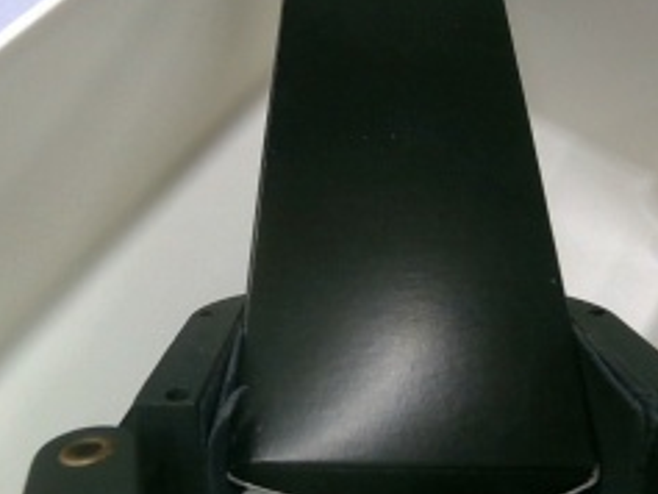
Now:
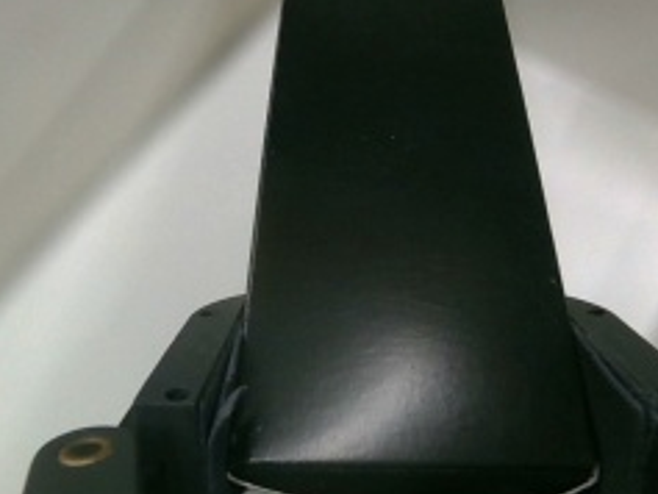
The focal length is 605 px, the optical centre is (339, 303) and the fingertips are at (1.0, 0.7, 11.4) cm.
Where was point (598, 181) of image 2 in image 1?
[583, 224]
